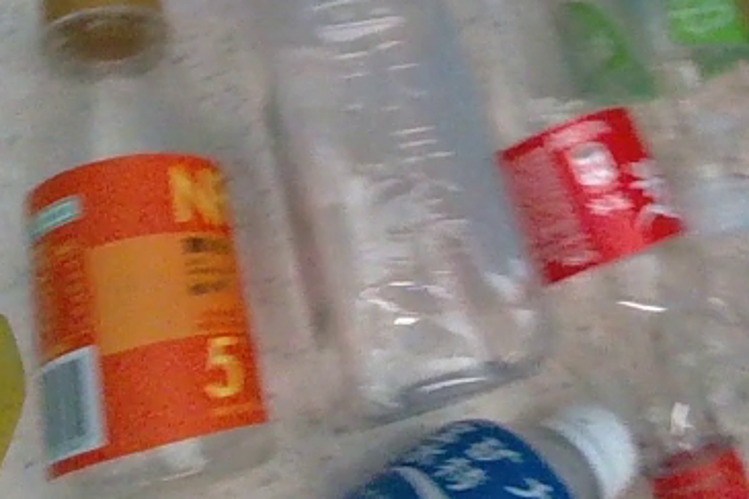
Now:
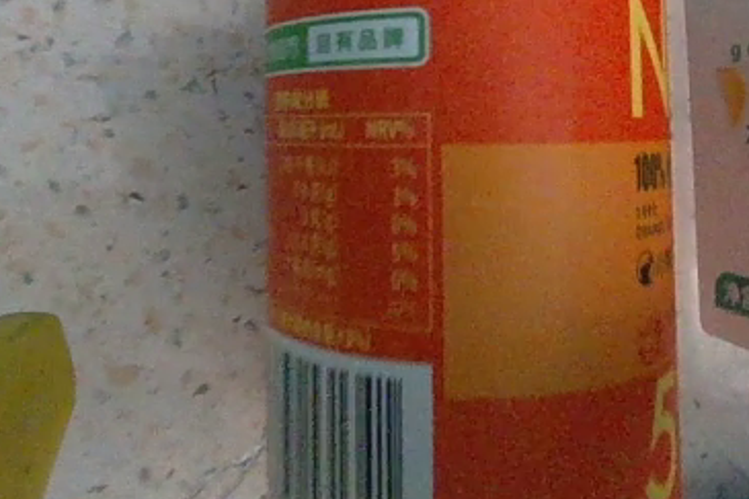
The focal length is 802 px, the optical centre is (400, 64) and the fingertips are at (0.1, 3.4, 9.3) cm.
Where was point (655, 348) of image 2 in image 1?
[208, 323]
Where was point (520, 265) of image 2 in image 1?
[126, 292]
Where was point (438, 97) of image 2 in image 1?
[85, 229]
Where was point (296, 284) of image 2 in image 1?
[44, 338]
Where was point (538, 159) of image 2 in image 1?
[131, 246]
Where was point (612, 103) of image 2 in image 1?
[165, 217]
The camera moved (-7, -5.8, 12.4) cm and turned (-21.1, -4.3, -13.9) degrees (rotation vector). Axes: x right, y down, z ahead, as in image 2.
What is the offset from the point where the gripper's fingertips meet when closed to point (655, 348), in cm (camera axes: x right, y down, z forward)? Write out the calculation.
Same point in image 1: (208, 323)
Lens distortion: small
With the camera's turn undone = (208, 323) rotated by (21.1, 4.3, 13.9) degrees = (258, -23)
Shift in x = 258 - 655 = -397 px
Pixels from centre = 258 - 400 = -142 px
Depth = (focal length × move right - pixels from centre × move ahead) / shift = (802 × (-7) - (-142) × 12.4) / (-397) = (-5614 - (-1760.8)) / (-397) = -3853.2 / (-397) = 9.7 cm
Right of the camera = (x - centre x) × depth / focal length = (655 - 400) × 9.7 / 802 = 3.1 cm
Down from the camera = (y - centre y) × depth / focal length = (348 - 64) × 9.7 / 802 = 3.4 cm
From the fingertips = (right, down, depth) - fingertips = (3.1, 3.4, 9.7) - (0.1, 3.4, 9.3) = (3.0, 0.0, 0.4) cm
Between the fingers? maybe
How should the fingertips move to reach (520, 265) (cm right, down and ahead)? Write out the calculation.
Same point in image 1: (126, 292)
Lens distortion: small
With the camera's turn undone = (126, 292) rotated by (21.1, 4.3, 13.9) degrees = (187, -70)
Shift in y = -70 - 265 = -335 px
Pixels from centre = -70 - 64 = -134 px
Depth = (focal length × move down - pixels from centre × move ahead) / shift = (802 × (-5.8) - (-134) × 12.4) / (-335) = (-4651.6 - (-1661.6)) / (-335) = -2990 / (-335) = 8.9 cm
Right of the camera = (x - centre x) × depth / focal length = (520 - 400) × 8.9 / 802 = 1.3 cm
Down from the camera = (y - centre y) × depth / focal length = (265 - 64) × 8.9 / 802 = 2.2 cm
From the fingertips = (right, down, depth) - fingertips = (1.3, 2.2, 8.9) - (0.1, 3.4, 9.3) = (1.2, -1.2, -0.4) cm
Between the fingers? maybe
